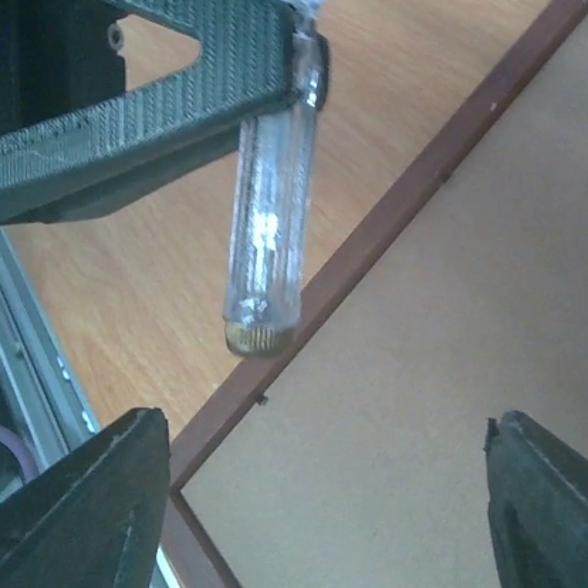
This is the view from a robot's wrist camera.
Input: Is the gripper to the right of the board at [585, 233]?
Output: No.
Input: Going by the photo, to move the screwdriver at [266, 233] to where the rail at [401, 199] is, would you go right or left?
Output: Right.
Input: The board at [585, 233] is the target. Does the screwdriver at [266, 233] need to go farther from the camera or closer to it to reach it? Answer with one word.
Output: Farther.
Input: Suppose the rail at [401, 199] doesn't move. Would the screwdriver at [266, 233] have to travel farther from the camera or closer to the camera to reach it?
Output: Farther.
